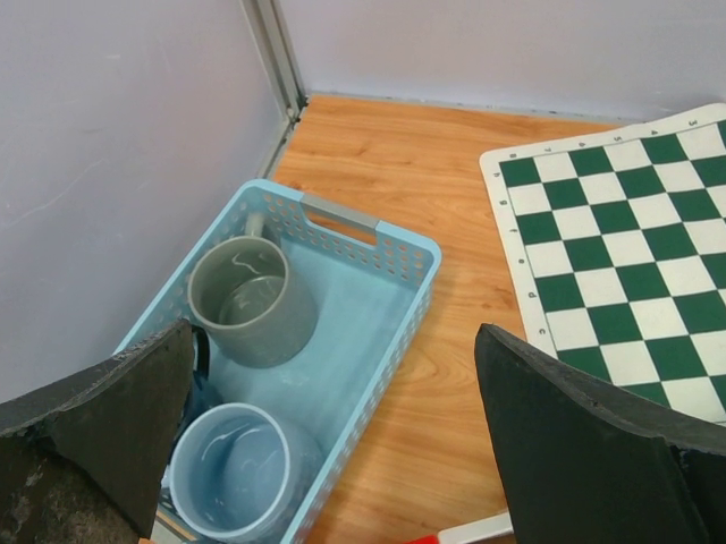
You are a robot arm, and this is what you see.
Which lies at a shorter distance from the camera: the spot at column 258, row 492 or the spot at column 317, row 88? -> The spot at column 258, row 492, I think.
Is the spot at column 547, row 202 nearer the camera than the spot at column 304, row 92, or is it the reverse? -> It looks like the spot at column 547, row 202 is nearer.
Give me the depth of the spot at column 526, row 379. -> Roughly 11.2 centimetres from the viewpoint.
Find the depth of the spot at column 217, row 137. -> 55.0 centimetres, roughly.
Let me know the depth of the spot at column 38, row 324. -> The spot at column 38, row 324 sits about 37.2 centimetres away.
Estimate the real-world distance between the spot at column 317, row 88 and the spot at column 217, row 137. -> About 17.9 centimetres apart.
